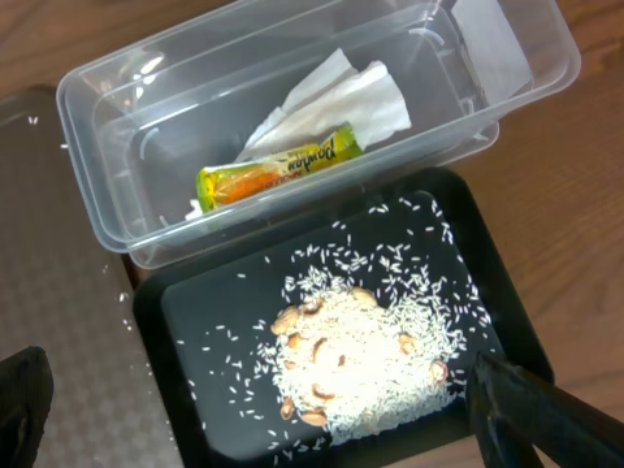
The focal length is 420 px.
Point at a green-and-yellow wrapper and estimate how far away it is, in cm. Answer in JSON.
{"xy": [229, 182], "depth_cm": 32.9}
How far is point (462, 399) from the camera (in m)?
0.325
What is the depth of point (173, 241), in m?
0.330
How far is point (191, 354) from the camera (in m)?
0.350
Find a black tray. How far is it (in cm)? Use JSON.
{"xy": [195, 298], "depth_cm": 35.6}
